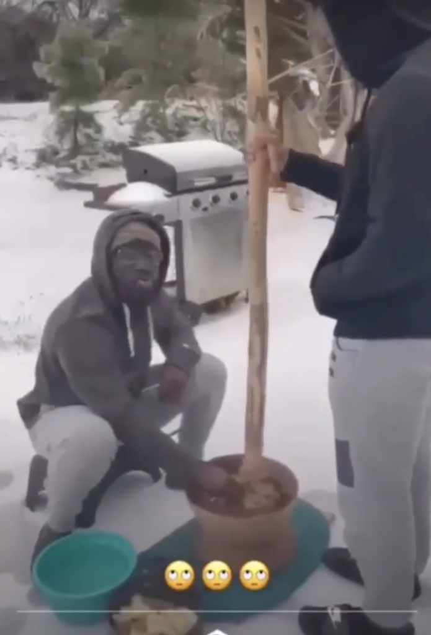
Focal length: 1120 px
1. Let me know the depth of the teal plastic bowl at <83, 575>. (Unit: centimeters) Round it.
352 centimeters
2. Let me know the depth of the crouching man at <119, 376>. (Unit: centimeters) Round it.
343 centimeters
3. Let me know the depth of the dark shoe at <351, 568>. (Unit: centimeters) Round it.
343 centimeters
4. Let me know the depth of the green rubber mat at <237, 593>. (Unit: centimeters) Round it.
346 centimeters
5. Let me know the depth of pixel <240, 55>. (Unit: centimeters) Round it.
326 centimeters
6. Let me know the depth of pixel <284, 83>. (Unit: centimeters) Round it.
328 centimeters
